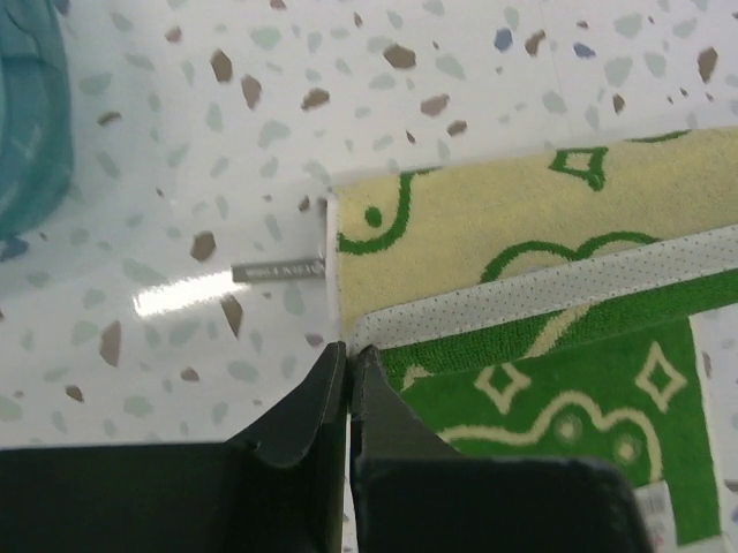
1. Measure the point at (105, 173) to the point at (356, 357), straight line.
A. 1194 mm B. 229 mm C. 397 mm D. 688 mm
B
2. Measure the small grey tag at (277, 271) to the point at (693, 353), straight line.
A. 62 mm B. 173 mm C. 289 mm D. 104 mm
C
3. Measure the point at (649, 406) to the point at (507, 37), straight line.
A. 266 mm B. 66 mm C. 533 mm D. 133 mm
A
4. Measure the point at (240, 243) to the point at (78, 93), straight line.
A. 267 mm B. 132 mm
B
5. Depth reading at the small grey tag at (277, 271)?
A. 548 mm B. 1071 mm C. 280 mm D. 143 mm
C
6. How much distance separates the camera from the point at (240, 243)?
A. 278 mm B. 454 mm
A
